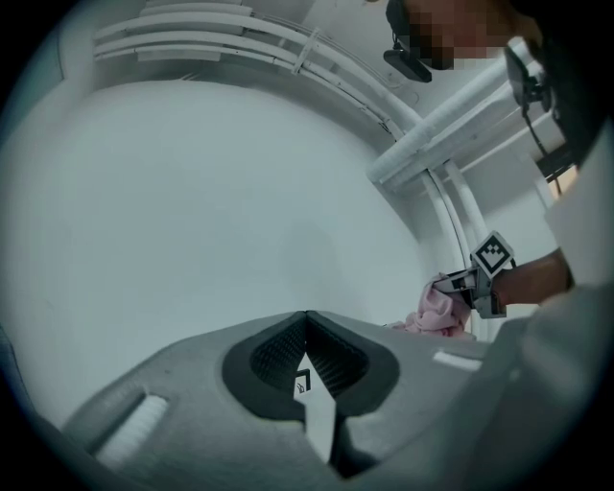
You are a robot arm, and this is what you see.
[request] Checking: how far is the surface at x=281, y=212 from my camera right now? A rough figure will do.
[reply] 21 in.
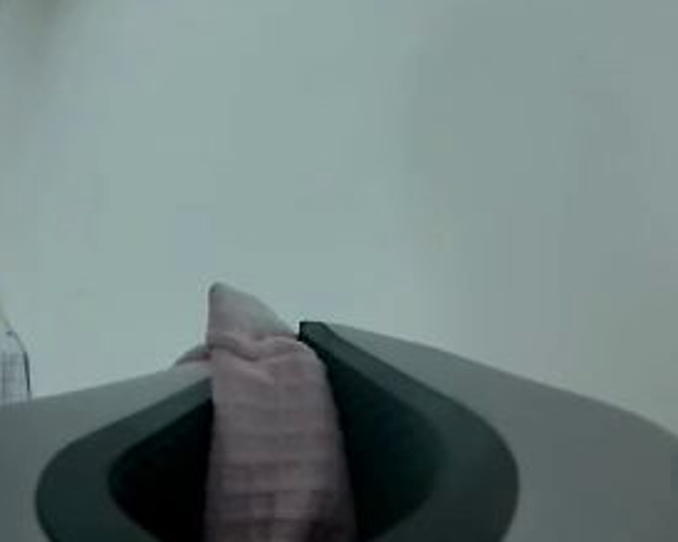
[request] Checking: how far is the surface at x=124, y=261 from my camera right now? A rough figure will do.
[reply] 28 in.
